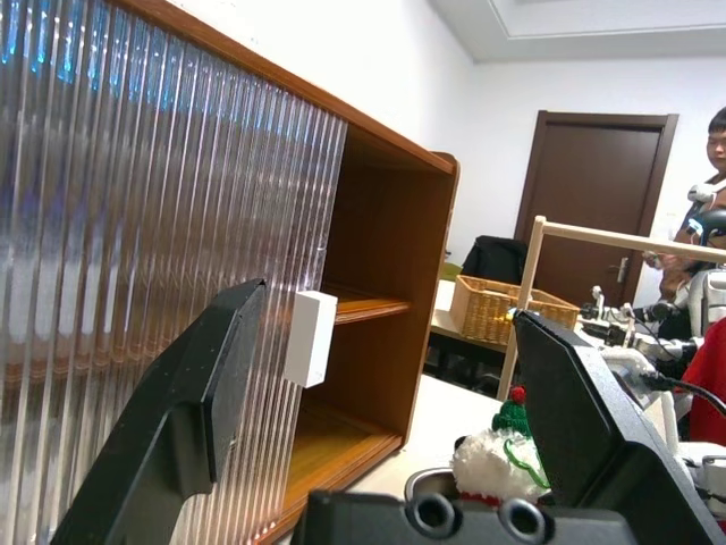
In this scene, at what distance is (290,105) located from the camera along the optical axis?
259 mm

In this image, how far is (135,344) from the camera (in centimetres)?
21.0

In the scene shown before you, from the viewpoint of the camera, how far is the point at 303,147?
27.5 cm

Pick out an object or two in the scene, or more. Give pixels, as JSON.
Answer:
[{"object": "person", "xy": [709, 149]}]

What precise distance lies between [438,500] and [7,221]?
18.0cm

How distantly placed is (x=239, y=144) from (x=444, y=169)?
26.3 centimetres

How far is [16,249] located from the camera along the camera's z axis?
0.536 feet

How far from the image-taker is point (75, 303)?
0.604ft

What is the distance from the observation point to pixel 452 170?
0.465 m

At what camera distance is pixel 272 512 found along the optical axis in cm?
32.7

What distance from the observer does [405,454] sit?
0.507 meters

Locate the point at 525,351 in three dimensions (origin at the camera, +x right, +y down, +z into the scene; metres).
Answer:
(0.039, 0.018, 0.107)

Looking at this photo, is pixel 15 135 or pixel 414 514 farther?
pixel 15 135

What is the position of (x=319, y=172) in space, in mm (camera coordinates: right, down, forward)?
(-28, -68, 294)

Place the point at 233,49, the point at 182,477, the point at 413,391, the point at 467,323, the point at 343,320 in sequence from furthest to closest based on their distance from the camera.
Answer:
the point at 467,323
the point at 413,391
the point at 343,320
the point at 233,49
the point at 182,477

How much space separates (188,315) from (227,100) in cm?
11.2

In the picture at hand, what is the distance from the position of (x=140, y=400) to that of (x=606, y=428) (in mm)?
78

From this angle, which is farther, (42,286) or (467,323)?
(467,323)
